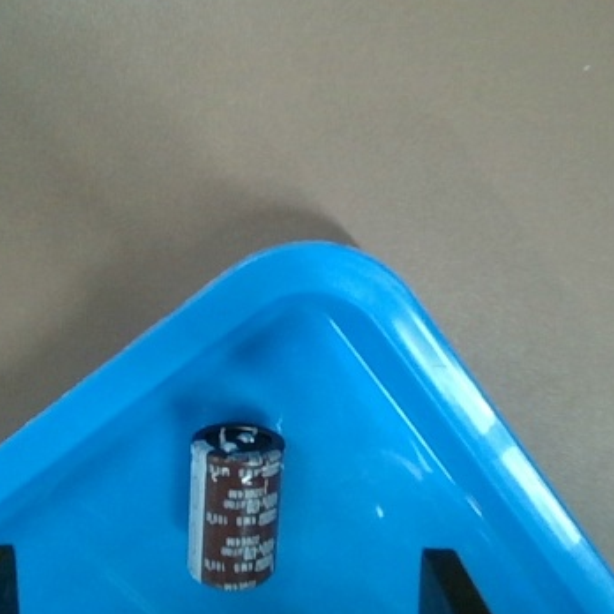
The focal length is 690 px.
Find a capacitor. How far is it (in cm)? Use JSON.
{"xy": [235, 507], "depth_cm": 20.8}
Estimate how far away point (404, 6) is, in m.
0.20
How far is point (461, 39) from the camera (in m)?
0.21
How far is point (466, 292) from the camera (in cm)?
22.4
